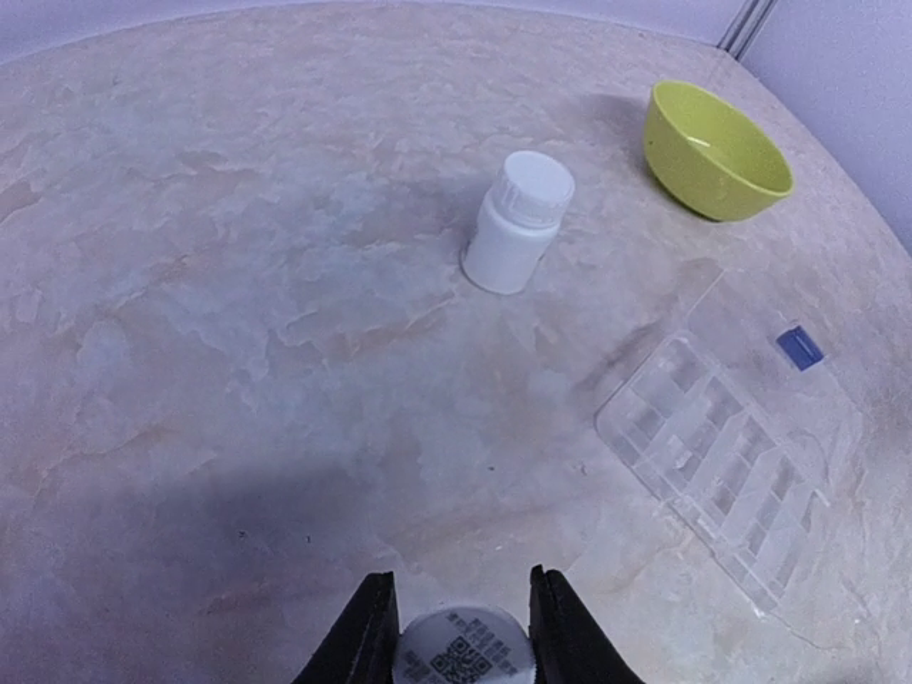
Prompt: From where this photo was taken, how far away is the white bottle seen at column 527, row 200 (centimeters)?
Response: 17.6

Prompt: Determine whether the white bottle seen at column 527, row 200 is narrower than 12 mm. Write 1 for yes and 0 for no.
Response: 0

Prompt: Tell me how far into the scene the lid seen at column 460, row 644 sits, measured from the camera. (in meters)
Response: 0.077

